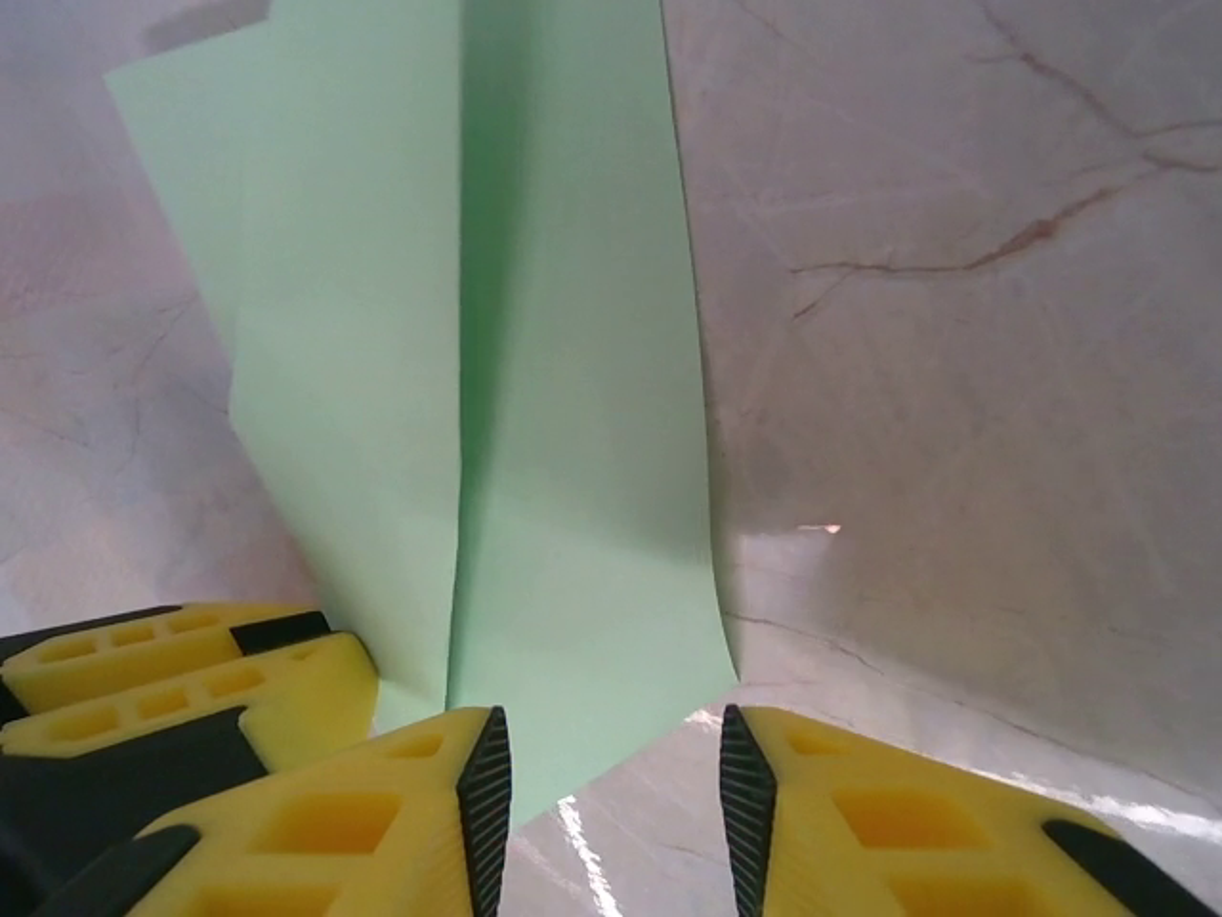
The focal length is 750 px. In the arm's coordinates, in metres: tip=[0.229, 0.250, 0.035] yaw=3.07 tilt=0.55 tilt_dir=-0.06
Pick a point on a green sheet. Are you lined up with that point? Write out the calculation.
Green sheet: at (426, 167)
Where the gripper would land: (706, 624)
Gap right in the picture ≈ -0.045 m
Gap up in the picture ≈ 0.064 m
Picture right, in the arm's axes = (cos(yaw), sin(yaw)) = (cos(3.07), sin(3.07)) = (-0.997, 0.072)
Picture up, in the arm's axes = (-sin(yaw), cos(yaw)) = (-0.072, -0.997)
Move = gap right × picture right + gap up × picture up = -0.045 × (-0.997, 0.072) + 0.064 × (-0.072, -0.997) = (0.040, -0.067) m
Goal = tip + move = (0.229, 0.250) + (0.040, -0.067) = (0.269, 0.183) m
Distance to move = √(0.040² + (-0.067)²) = 0.078 m
Lined up (within 0.02 m)? 0.078 ≥ 0.02, so no
